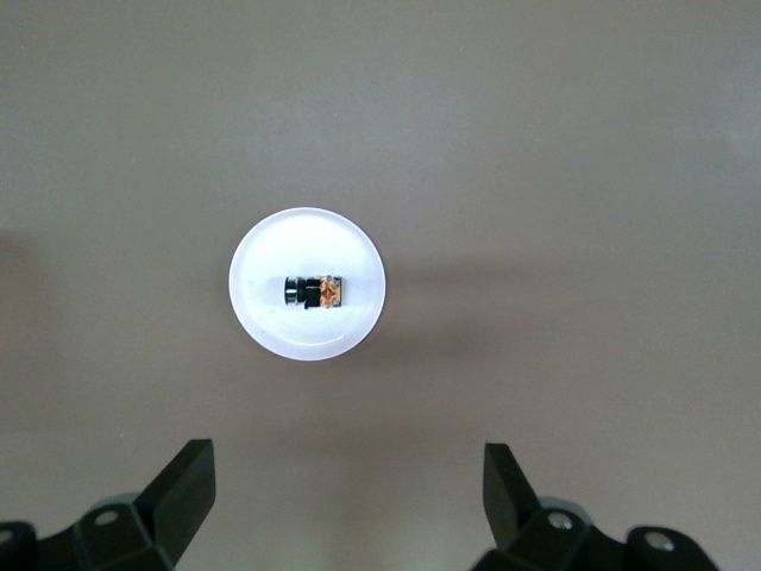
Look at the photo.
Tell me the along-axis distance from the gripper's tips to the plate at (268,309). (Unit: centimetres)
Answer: roughly 40 cm
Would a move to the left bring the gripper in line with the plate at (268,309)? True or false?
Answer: true
